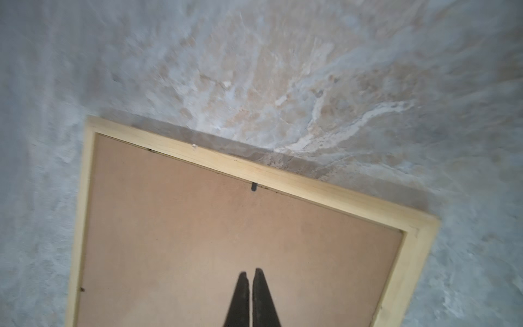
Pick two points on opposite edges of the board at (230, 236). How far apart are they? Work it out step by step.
Real size: about 36.2 cm
Edge pixels: (76, 221), (426, 256)
Size in the image = sqrt((426 - 76)^2 + (256 - 221)^2) = 352 px
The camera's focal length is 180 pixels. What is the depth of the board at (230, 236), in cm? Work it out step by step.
Depth = focal length * real size / size in the image = 180 * 36.2 / 352 = 18.5 cm
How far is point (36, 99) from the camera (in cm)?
25.6
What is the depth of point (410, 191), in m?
0.138
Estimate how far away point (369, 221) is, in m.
0.142
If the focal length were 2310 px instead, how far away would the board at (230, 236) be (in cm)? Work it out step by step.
Depth = focal length * real size / size in the image = 2310 * 36.2 / 352 = 237.6 cm
